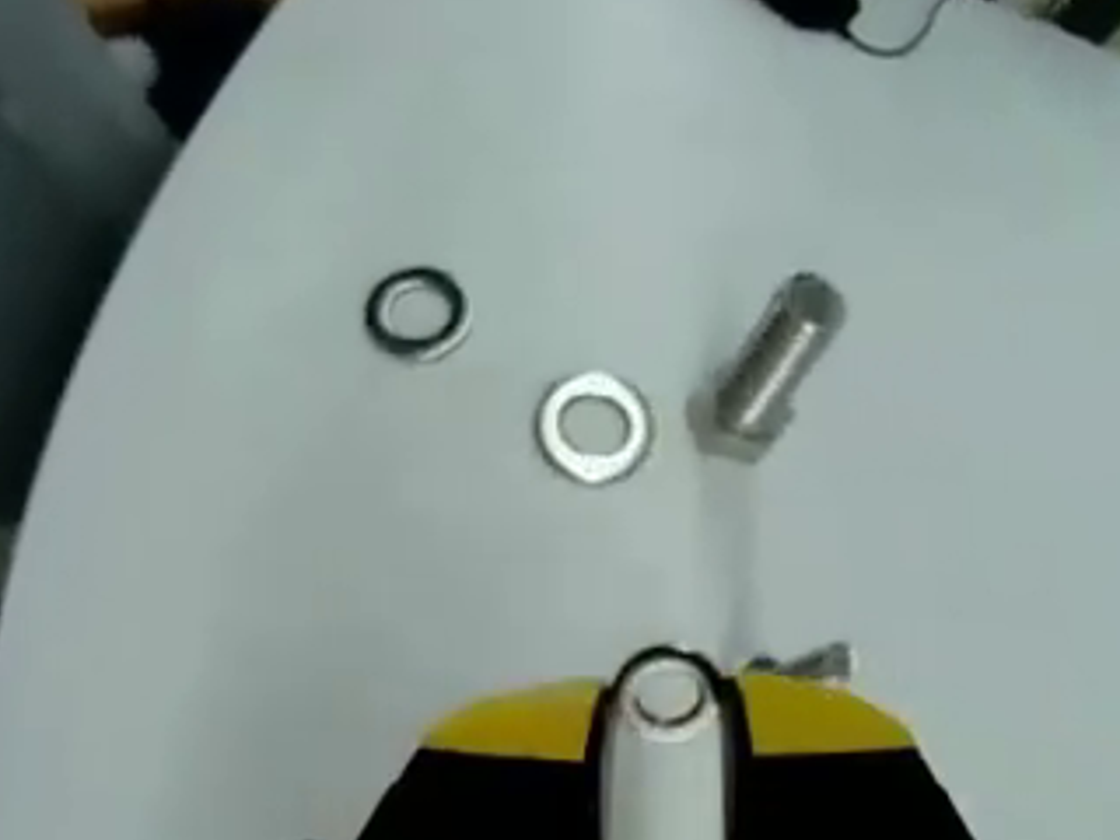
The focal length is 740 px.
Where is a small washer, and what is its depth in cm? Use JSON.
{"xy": [593, 390], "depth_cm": 23.5}
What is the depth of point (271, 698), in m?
0.166
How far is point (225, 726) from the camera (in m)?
0.158
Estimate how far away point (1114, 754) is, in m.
0.196
